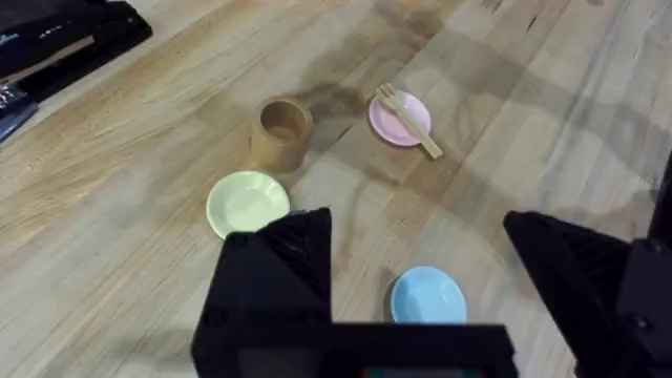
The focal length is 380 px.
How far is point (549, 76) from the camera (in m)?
0.575
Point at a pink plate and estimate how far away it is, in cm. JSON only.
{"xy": [389, 126], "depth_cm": 46.2}
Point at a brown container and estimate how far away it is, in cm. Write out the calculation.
Location: (284, 124)
Endpoints: (271, 171), (289, 98)
Size in the image = √((289 − 271)² + (171 − 98)²) = 75 px
Physical size ≈ 7.6 cm
Depth = focal length × physical size / size in the image = 380 × 7.6 / 75 = 38.5 cm
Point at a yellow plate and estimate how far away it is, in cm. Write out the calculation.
Location: (248, 200)
Endpoints: (208, 220), (279, 184)
Size in the image = √((279 − 208)² + (220 − 184)²) = 80 px
Physical size ≈ 7.8 cm
Depth = focal length × physical size / size in the image = 380 × 7.8 / 80 = 37.0 cm
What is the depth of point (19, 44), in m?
0.340
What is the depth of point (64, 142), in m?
0.371
